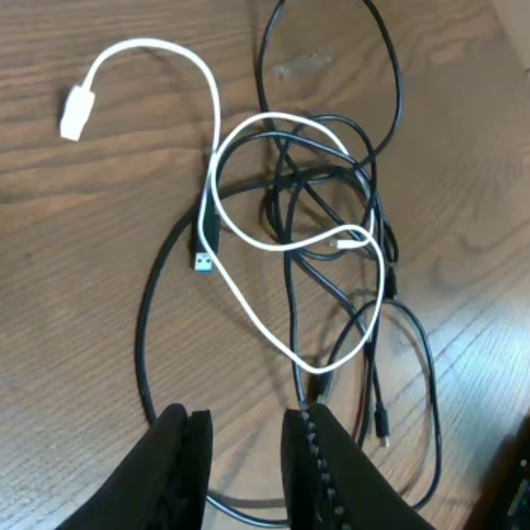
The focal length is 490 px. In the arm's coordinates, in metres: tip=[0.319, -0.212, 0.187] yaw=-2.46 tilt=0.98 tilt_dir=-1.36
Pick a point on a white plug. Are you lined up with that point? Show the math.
White plug: at (79, 106)
Going straight down, the gripper lands at: (25, 440)
Offset right in the picture: about -0.004 m
Offset up in the picture: about 0.195 m
Picture right, in the arm's axes = (cos(yaw), sin(yaw)) = (cos(-2.46), sin(-2.46)) = (-0.777, -0.630)
Picture up, in the arm's axes = (-sin(yaw), cos(yaw)) = (0.630, -0.777)
Move = offset right * picture right + offset up * picture up = -0.004 * (-0.777, -0.630) + 0.195 * (0.630, -0.777) = (0.126, -0.149) m
Goal = tip + move = (0.319, -0.212) + (0.126, -0.149) = (0.445, -0.361) m
Length of the move = sqrt(0.126^2 + (-0.149)^2) = 0.195 m
Lined up (within 0.02 m)? 0.195 >= 0.02, so no
